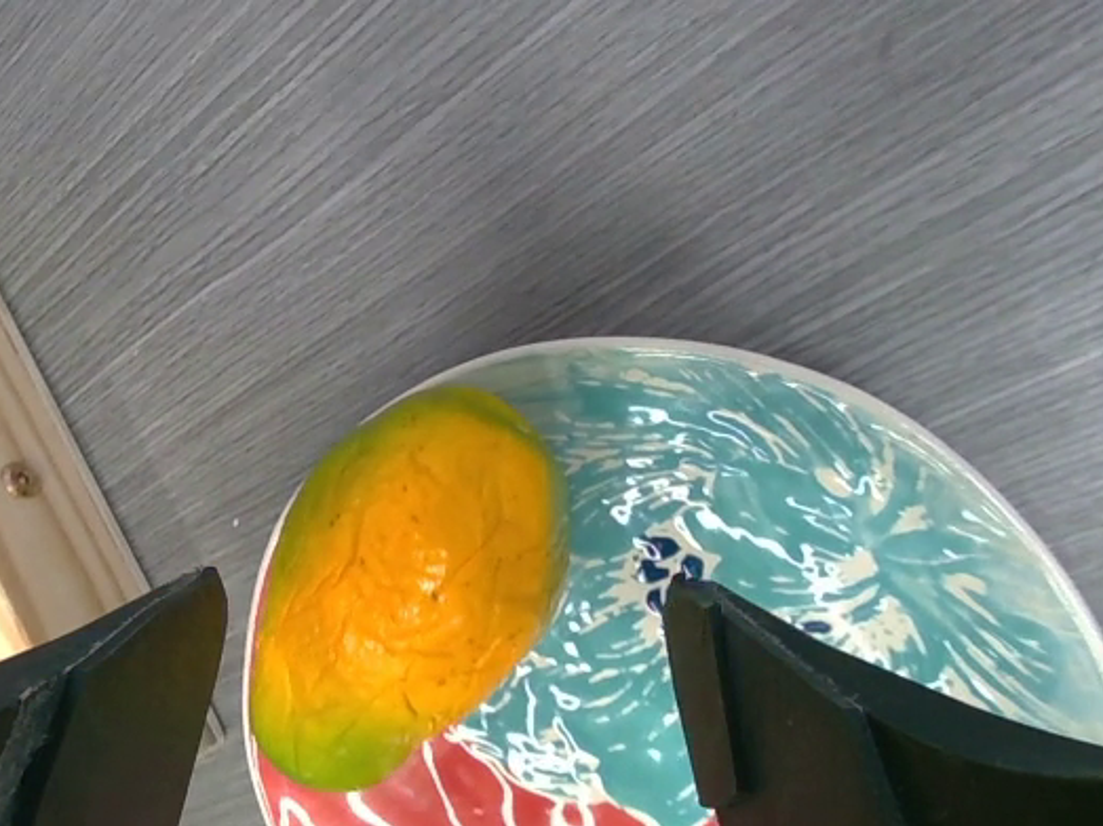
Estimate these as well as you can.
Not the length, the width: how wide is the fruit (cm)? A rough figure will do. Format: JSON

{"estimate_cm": 6}

